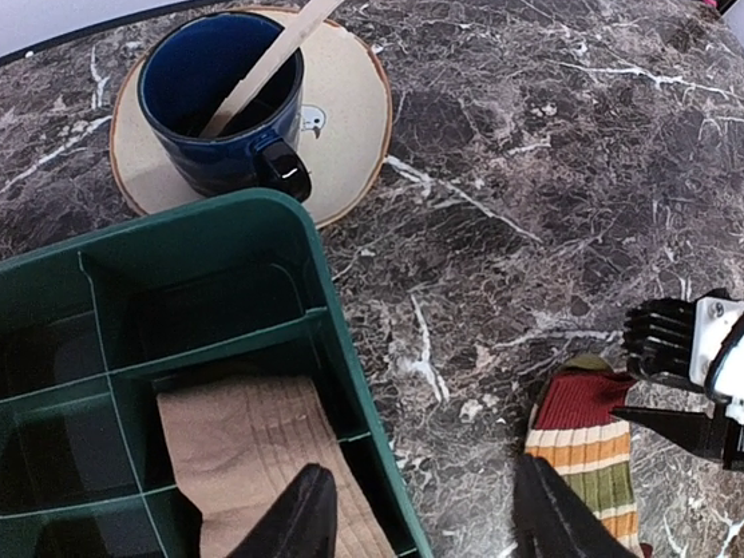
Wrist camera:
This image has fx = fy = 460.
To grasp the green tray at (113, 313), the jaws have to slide left.
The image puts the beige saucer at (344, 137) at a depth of 30.9 cm.
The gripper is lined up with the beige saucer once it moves 5.1 cm left and 2.3 cm up.
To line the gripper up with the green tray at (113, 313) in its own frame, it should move 16.2 cm left and 3.5 cm down.
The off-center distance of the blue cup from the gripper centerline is 12.7 cm left.
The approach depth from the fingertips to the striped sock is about 13.2 cm.
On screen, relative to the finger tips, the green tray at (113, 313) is higher.
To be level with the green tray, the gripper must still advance 10.9 cm.
